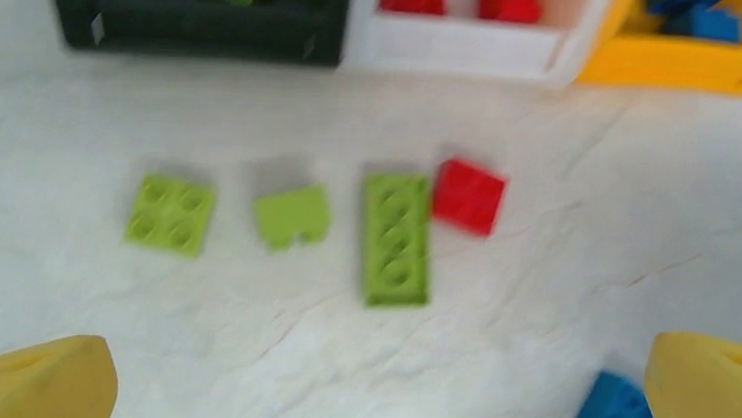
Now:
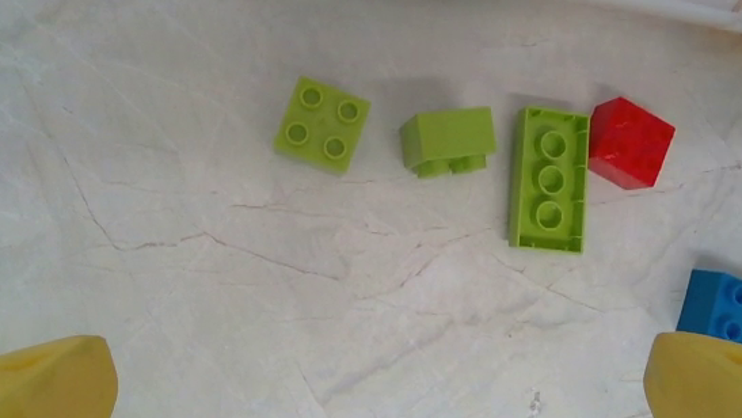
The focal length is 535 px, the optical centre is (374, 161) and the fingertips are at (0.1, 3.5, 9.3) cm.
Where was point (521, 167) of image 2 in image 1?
[368, 232]
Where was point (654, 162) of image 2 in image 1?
[488, 214]
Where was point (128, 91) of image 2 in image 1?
out of view
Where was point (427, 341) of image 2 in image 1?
[293, 403]
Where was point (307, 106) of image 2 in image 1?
[151, 202]
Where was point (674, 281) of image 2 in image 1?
[525, 320]
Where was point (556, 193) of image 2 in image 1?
[402, 252]
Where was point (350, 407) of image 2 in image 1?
out of view
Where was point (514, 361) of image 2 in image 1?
[379, 412]
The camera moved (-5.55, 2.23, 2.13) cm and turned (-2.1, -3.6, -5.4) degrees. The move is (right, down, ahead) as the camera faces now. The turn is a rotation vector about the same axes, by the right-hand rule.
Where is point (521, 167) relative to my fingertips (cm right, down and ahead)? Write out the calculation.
Same point in image 1: (368, 232)
Lens distortion: small
With the camera's turn undone = (368, 232) rotated by (2.1, 3.6, 5.4) degrees = (396, 213)
Shift in x = 396 − 521 = -125 px
Pixels from centre = 396 − 374 = 22 px
Depth = (focal length × move right − pixels from centre × move ahead) ÷ shift = (535 × (-5.55) − 22 × 2.13) ÷ (-125) = (-2969.25 − 46.86) ÷ (-125) = -3016.11 ÷ (-125) = 24.1 cm
Right of the camera = (x − centre x) × depth ÷ focal length = (521 − 374) × 24.1 ÷ 535 = 6.6 cm
Down from the camera = (y − centre y) × depth ÷ focal length = (167 − 161) × 24.1 ÷ 535 = 0.3 cm
From the fingertips = (right, down, depth) − fingertips = (6.6, 0.3, 24.1) − (0.1, 3.5, 9.3) = (6.5, -3.2, 14.8) cm
Is that point where the fingertips would close? no
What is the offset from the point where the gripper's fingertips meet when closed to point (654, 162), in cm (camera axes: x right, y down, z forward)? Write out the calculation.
Same point in image 1: (488, 214)
Lens distortion: small
With the camera's turn undone = (488, 214) rotated by (2.1, 3.6, 5.4) degrees = (518, 207)
Shift in x = 518 − 654 = -136 px
Pixels from centre = 518 − 374 = 144 px
Depth = (focal length × move right − pixels from centre × move ahead) ÷ shift = (535 × (-5.55) − 144 × 2.13) ÷ (-136) = (-2969.25 − 306.72) ÷ (-136) = -3275.97 ÷ (-136) = 24.1 cm
Right of the camera = (x − centre x) × depth ÷ focal length = (654 − 374) × 24.1 ÷ 535 = 12.6 cm
Down from the camera = (y − centre y) × depth ÷ focal length = (162 − 161) × 24.1 ÷ 535 = 0.0 cm
From the fingertips = (right, down, depth) − fingertips = (12.6, 0.0, 24.1) − (0.1, 3.5, 9.3) = (12.5, -3.5, 14.8) cm
Is that point where the fingertips would close? no
